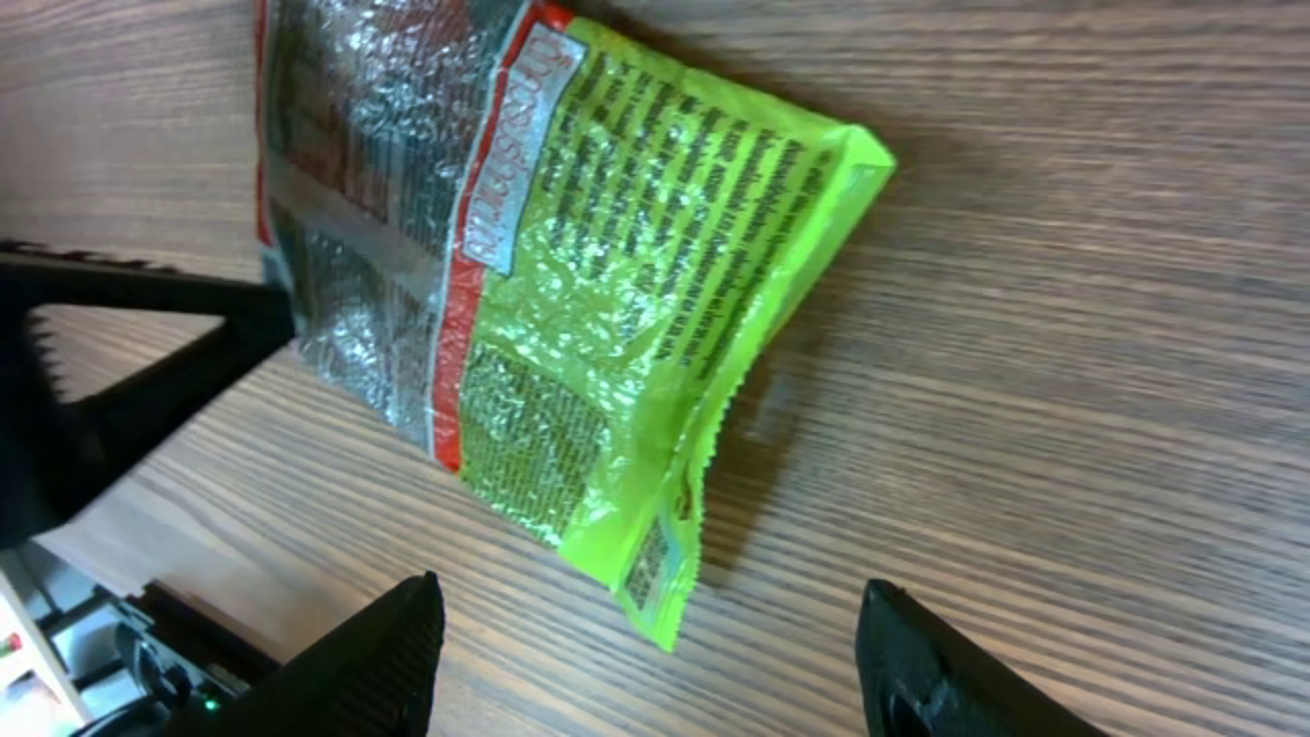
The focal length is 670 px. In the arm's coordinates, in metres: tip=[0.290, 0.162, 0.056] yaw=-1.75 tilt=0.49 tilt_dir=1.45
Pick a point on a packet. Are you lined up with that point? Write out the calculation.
Packet: at (557, 213)
Where the gripper would land: (795, 404)
Gap right in the image ≈ -0.049 m
Gap up in the image ≈ 0.041 m
Image right, in the arm's axes = (cos(yaw), sin(yaw)) = (cos(-1.75), sin(-1.75)) = (-0.178, -0.984)
Image up, in the arm's axes = (-sin(yaw), cos(yaw)) = (0.984, -0.178)
Move = gap right × image right + gap up × image up = -0.049 × (-0.178, -0.984) + 0.041 × (0.984, -0.178) = (0.049, 0.041) m
Goal = tip + move = (0.290, 0.162) + (0.049, 0.041) = (0.339, 0.203) m
Length of the move = √(0.049² + 0.041²) = 0.064 m
Lined up (within 0.02 m)? 0.064 ≥ 0.02, so no
